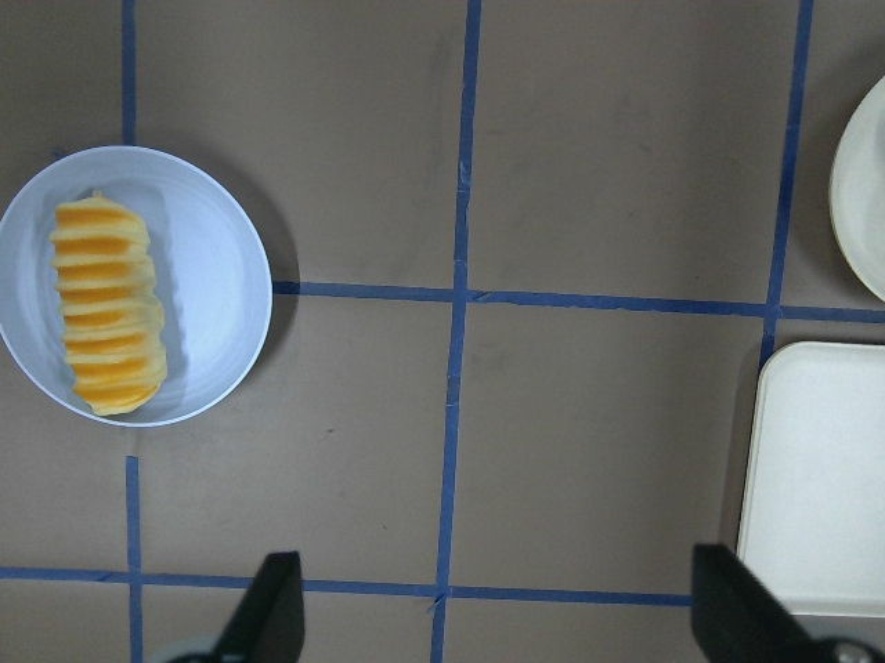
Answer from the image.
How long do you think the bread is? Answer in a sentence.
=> Judging from the image, the bread is about 6.1 inches long.
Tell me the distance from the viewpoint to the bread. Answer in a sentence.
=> The bread has a depth from the camera of 17.2 inches.
